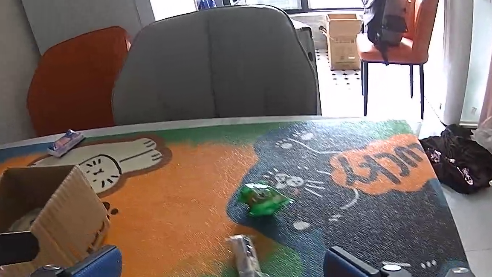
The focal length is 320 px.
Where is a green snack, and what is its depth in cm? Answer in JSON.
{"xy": [264, 199], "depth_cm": 33.5}
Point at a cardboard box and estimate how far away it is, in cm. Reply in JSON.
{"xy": [342, 27], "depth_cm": 216.8}
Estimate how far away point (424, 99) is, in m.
1.576
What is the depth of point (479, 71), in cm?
124.8
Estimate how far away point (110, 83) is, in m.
0.908
